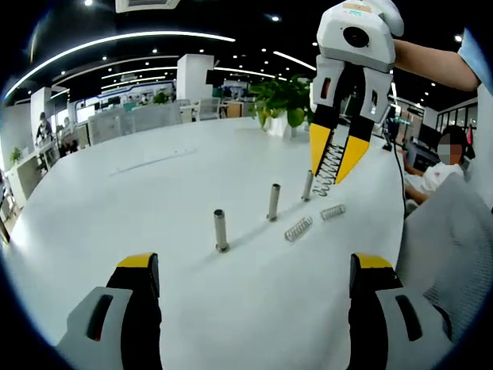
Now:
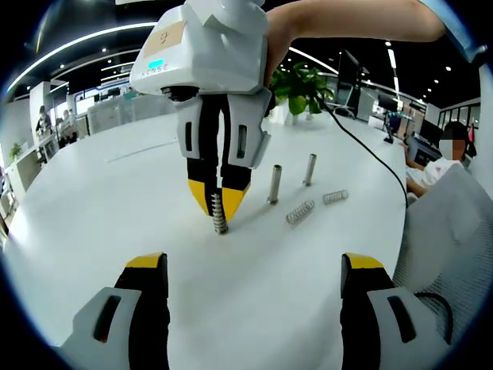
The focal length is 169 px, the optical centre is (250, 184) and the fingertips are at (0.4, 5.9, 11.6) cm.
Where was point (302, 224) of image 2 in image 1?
[301, 241]
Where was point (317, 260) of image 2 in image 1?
[315, 275]
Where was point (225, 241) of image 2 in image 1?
[226, 258]
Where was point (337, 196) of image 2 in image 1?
[335, 211]
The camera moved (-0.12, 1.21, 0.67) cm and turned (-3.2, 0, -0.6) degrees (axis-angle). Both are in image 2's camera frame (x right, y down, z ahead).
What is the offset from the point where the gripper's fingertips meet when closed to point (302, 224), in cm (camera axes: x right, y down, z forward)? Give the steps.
In image 1: (301, 241)
Lens distortion: small
With the camera's turn undone = (301, 241) rotated by (3.2, 0, 0.6) degrees = (300, 231)
Parallax in y = 231 - 224 = 7 px, too small to triangulate
Depth by eye ≈ 20.9 cm
Right of the camera ≈ 6.8 cm
Down from the camera ≈ 5.4 cm
Offset = (right, down, depth) - fingertips = (6.8, 5.4, 20.9) - (0.4, 5.9, 11.6) = (6.4, -0.5, 9.3) cm
Between the fingers? no
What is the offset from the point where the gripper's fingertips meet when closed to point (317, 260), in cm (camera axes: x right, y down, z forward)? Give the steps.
In image 1: (315, 275)
Lens distortion: too large to triangulate
Depth by eye ≈ 16.1 cm
Right of the camera ≈ 7.3 cm
Down from the camera ≈ 8.4 cm
Offset = (right, down, depth) - fingertips = (7.3, 8.4, 16.1) - (0.4, 5.9, 11.6) = (6.9, 2.5, 4.5) cm
Between the fingers? no
